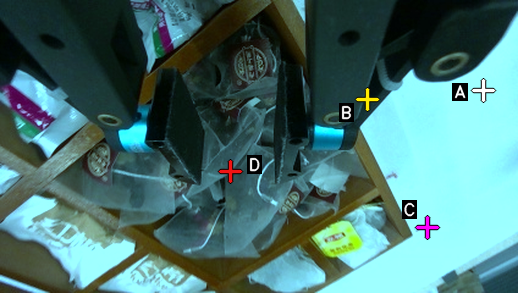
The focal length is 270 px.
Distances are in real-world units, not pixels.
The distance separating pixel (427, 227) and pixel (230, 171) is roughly 26.2 cm.
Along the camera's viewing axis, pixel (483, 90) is 20.5 cm out.
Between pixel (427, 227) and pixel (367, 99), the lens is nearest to pixel (367, 99).
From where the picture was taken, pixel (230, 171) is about 13.2 cm away.
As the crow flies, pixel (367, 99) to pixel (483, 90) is 19.7 cm.
